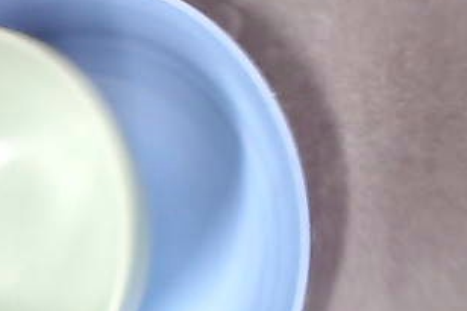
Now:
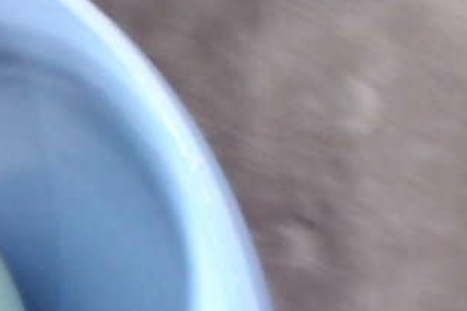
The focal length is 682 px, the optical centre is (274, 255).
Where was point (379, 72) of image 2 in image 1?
out of view
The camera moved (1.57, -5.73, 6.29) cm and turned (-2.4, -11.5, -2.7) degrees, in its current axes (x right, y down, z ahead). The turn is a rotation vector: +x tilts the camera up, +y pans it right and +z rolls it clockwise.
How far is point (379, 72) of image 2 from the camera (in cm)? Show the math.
Match in image 1: out of view, so can't triangulate
Depth by eye ~ 19.6 cm
